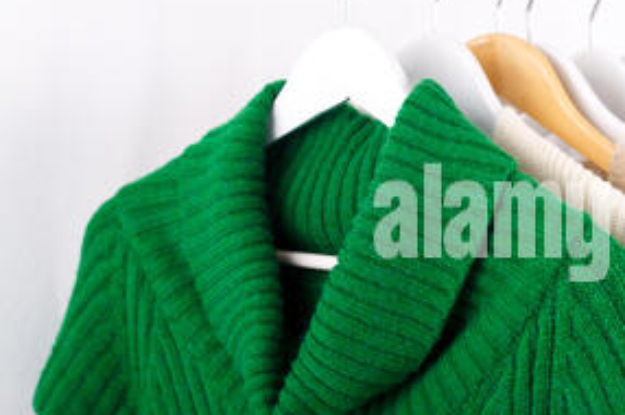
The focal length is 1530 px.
How far is the row of hanging sweaters at 512,350 from where the picture was taken? 1.33 m
How far away from the viewer does the short sleeve at 615,413 sit? 1.28 m
